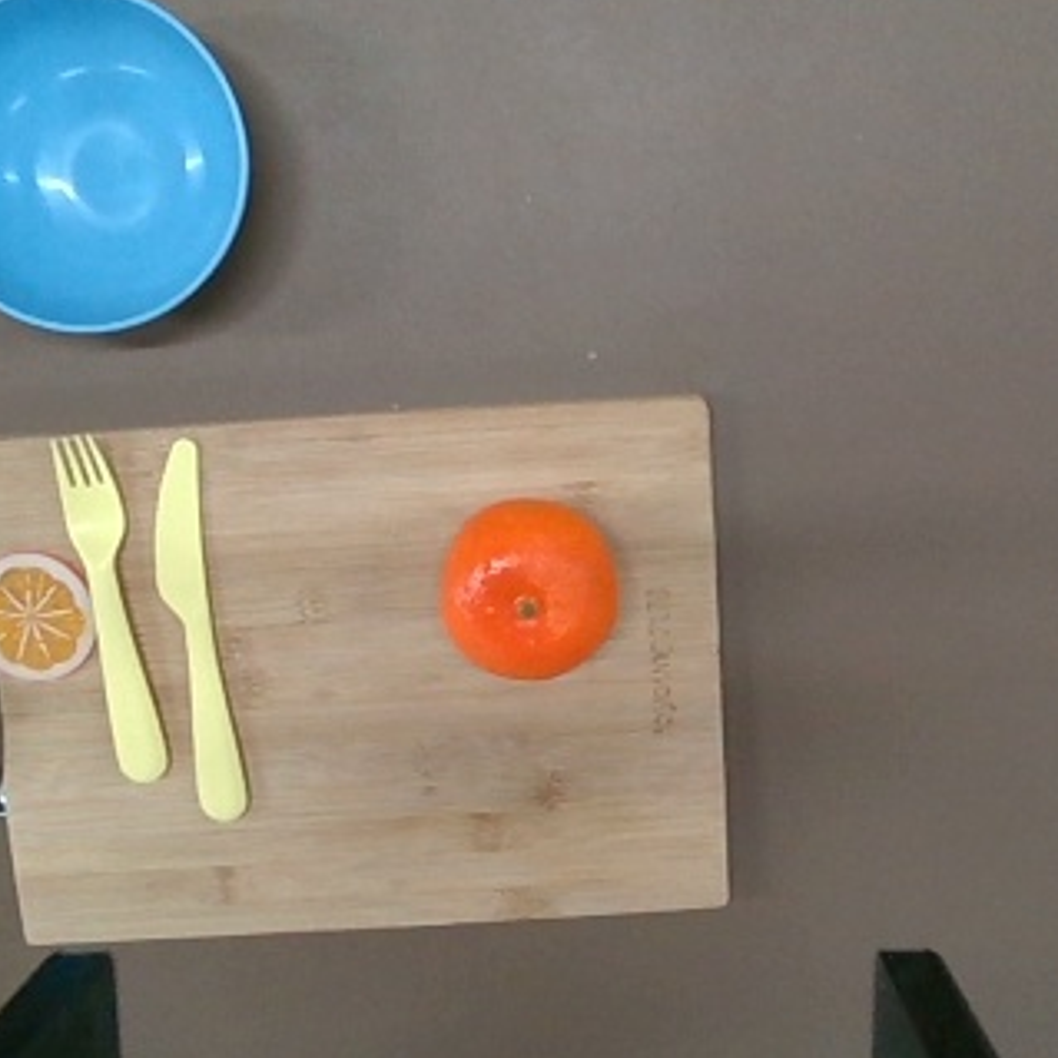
(1) Compare the true physical dimensions of the wooden cutting board at column 426, row 787 and the orange at column 529, row 595. Which is smaller?
Solution: The orange
(2) How do I get the wooden cutting board at column 426, row 787 to the location of the orange at column 529, row 595? Answer in camera directions: left/right, up/down, forward/back.
Solution: Right by 0.050 metres; up by 0.093 metres; back by 0.073 metres
